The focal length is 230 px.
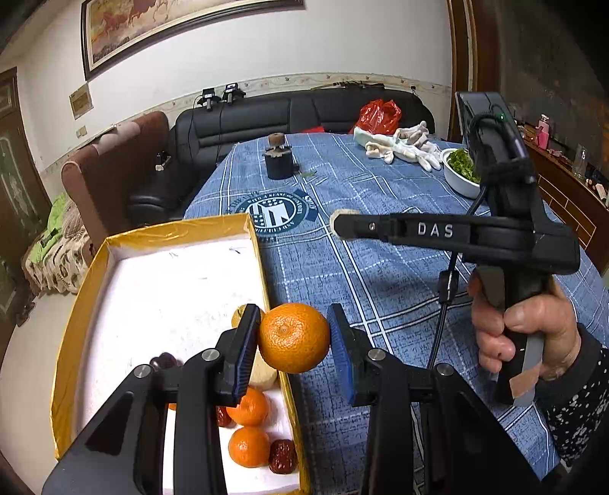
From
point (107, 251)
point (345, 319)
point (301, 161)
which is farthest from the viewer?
point (301, 161)

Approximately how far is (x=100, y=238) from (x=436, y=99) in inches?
99.56

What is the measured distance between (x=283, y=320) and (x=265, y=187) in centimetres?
37.5

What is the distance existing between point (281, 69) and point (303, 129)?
1.741ft

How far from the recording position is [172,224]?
0.29 m

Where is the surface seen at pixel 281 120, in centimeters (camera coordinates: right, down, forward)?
(-7.4, -80.2, 130.6)

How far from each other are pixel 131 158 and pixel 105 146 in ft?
0.74

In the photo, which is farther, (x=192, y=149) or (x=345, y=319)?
(x=192, y=149)

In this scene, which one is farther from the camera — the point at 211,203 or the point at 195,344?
the point at 211,203

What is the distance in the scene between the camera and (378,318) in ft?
0.71

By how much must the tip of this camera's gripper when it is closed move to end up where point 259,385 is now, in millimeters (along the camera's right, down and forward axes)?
(-25, 67, 24)

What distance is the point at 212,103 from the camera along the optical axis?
1.29 m

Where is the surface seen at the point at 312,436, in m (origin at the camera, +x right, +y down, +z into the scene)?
(0.015, 0.144, 0.138)

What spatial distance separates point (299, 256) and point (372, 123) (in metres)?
1.06

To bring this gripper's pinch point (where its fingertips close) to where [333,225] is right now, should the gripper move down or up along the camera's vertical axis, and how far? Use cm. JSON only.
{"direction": "up", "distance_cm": 5.4}

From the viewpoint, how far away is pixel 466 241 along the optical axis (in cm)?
8.3

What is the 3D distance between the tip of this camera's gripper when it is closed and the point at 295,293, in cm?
11.8

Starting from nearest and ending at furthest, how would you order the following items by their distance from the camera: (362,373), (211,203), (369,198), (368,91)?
(362,373) → (369,198) → (211,203) → (368,91)

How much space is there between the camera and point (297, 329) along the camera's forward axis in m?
0.10

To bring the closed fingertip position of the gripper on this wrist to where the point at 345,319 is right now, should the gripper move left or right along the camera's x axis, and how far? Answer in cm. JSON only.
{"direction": "right", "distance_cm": 2.4}

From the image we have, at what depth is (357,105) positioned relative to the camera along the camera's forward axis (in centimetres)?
127.2

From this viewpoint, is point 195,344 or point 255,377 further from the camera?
point 195,344

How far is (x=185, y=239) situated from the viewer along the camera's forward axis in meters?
0.30

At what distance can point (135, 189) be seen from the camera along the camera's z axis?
1.09m

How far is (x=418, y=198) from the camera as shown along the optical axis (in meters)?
0.36

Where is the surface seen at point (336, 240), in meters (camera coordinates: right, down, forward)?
(0.057, -0.013, 0.304)

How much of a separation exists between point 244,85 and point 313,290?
166.6 cm
